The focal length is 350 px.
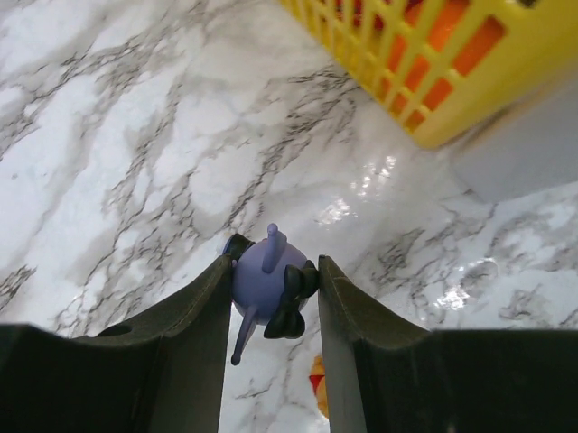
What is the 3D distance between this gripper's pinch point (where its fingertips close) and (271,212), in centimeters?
12.5

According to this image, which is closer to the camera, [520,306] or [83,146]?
[520,306]

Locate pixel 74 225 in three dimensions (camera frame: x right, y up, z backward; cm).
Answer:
(-17.7, -0.4, -28.6)

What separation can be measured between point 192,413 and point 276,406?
7.71 inches

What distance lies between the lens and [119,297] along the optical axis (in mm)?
276

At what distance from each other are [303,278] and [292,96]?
18.8 centimetres

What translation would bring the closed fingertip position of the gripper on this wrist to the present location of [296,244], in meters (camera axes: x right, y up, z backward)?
(0.010, 0.001, -0.117)

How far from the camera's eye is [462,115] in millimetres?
177

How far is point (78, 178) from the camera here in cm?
29.0

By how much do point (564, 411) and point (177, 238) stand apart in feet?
0.891

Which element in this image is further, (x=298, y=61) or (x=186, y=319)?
(x=298, y=61)

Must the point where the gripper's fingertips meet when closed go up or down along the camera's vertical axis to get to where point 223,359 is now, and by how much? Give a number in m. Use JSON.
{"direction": "down", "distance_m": 0.028}

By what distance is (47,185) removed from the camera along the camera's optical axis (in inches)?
11.52

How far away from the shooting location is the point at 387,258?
259mm

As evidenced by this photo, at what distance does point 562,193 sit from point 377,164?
5.19 inches

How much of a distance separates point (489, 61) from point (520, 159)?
0.083 meters

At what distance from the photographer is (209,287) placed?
107 mm

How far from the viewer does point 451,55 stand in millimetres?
147

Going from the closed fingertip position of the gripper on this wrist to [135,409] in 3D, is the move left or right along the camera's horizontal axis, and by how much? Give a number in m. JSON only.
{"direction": "left", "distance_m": 0.020}

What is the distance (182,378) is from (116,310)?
23.3 centimetres

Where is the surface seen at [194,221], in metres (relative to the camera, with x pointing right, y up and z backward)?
(-0.076, 0.000, -0.276)

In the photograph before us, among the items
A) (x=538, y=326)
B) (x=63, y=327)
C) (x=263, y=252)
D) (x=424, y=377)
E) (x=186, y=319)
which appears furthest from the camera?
(x=63, y=327)

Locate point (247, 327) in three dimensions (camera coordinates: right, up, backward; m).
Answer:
(-0.017, -0.041, -0.136)

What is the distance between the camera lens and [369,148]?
0.268 metres

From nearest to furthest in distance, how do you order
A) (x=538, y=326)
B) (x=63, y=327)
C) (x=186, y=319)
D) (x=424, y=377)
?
(x=424, y=377) → (x=186, y=319) → (x=538, y=326) → (x=63, y=327)

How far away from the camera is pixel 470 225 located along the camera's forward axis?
0.837 ft

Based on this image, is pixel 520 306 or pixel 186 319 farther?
pixel 520 306
